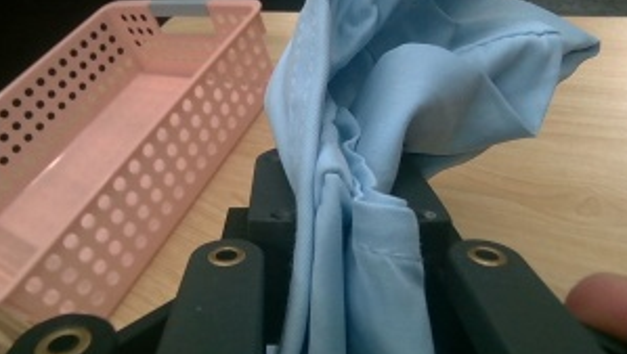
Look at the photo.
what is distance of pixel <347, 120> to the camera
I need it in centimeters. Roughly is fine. 9 centimeters
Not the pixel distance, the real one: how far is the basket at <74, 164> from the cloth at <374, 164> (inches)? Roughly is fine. 16 inches
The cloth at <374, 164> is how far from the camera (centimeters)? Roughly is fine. 9 centimeters
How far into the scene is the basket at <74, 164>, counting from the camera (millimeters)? 426 millimeters
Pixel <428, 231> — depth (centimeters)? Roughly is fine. 8 centimeters
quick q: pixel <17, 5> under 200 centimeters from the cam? yes
